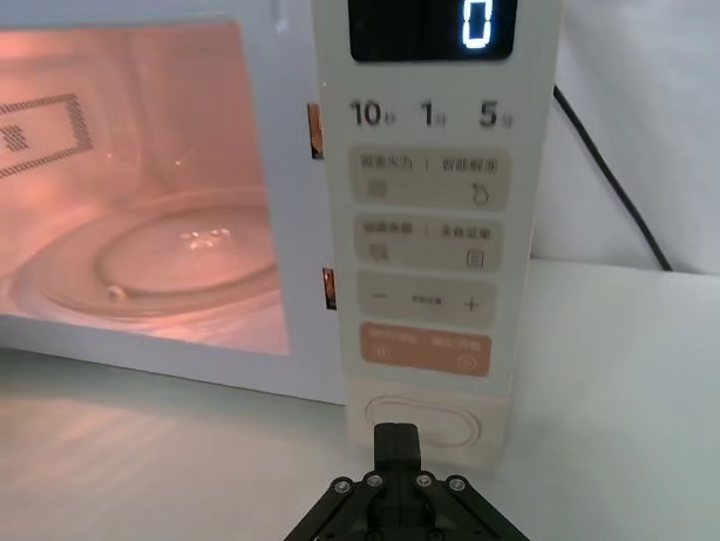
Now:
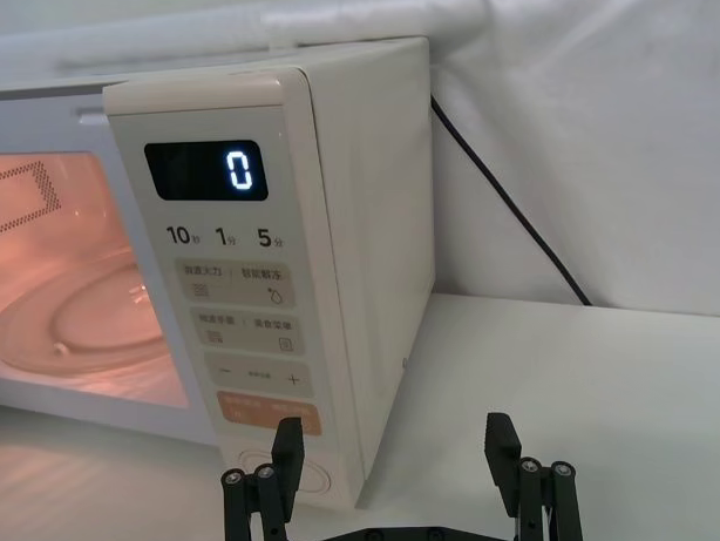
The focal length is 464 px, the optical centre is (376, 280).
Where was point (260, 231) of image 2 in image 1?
[485, 106]
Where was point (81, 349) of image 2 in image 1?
[140, 292]
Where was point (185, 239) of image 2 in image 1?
[374, 120]
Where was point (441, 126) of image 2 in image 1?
hidden
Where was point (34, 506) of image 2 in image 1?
[105, 463]
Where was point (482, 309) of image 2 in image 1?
[559, 272]
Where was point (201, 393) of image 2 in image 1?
[339, 326]
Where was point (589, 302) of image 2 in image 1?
[669, 267]
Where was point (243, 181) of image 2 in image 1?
[478, 35]
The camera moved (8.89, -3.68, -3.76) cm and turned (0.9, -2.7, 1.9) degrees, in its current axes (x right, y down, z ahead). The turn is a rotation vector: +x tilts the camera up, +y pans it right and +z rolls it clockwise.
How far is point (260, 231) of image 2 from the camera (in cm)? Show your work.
Same point in image 1: (485, 106)
Lens distortion: small
Corrected for the turn = (485, 106) rotated by (-0.9, 2.7, -1.9) degrees = (502, 108)
Shift in x = 502 - 260 = 242 px
Pixels from centre = 502 - 376 = 126 px
Depth = (focal length * move right - pixels from centre * move ahead) / shift = (464 * 8.89 - 126 * (-3.76)) / 242 = (4124.96 - (-473.76)) / 242 = 4598.72 / 242 = 19.0 cm
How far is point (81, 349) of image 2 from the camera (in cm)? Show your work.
Same point in image 1: (140, 292)
Lens distortion: small
Corrected for the turn = (140, 292) rotated by (-0.9, 2.7, -1.9) degrees = (167, 306)
Shift in x = 167 - 81 = 86 px
Pixels from centre = 167 - 376 = -209 px
Depth = (focal length * move right - pixels from centre * move ahead) / shift = (464 * 8.89 - (-209) * (-3.76)) / 86 = (4124.96 - 785.84) / 86 = 3339.12 / 86 = 38.8 cm
